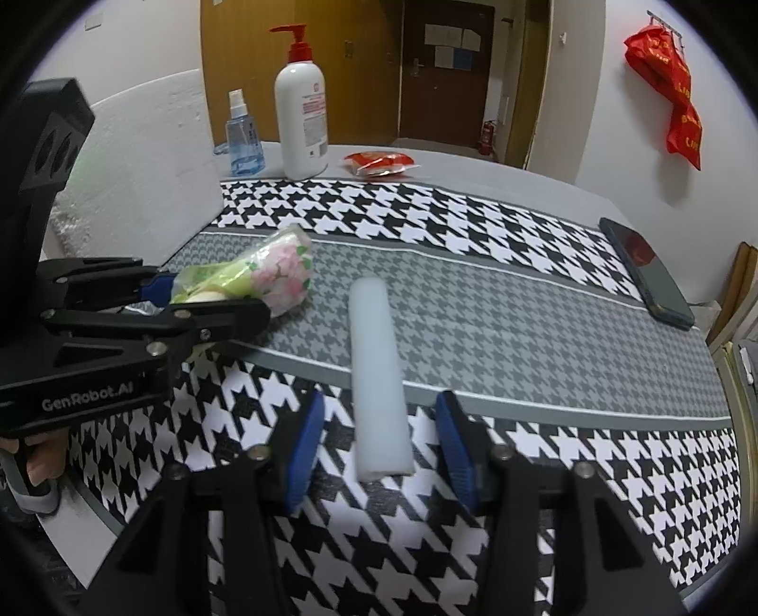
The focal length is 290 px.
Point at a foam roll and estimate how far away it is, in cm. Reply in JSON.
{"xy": [383, 435], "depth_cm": 10.8}
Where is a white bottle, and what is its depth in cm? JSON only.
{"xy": [298, 88], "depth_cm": 22.3}
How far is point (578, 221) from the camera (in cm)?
27.0
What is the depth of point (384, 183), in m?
0.293
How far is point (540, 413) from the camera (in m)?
0.124
